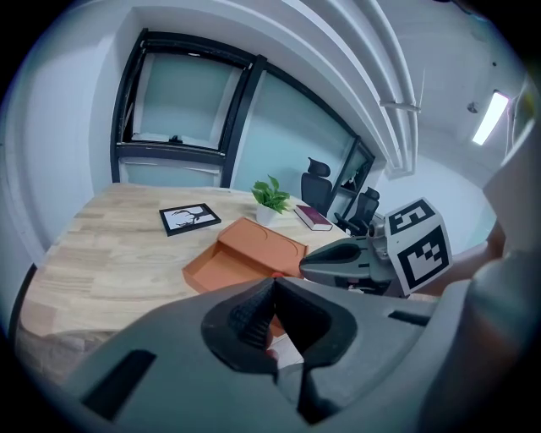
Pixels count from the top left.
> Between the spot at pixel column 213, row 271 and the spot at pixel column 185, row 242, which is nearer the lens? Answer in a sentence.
It's the spot at pixel column 213, row 271.
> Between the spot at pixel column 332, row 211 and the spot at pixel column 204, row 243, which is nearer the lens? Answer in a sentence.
It's the spot at pixel column 204, row 243.
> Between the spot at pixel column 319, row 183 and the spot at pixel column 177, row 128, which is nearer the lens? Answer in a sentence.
It's the spot at pixel column 177, row 128.
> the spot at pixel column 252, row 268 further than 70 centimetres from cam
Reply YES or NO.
NO.
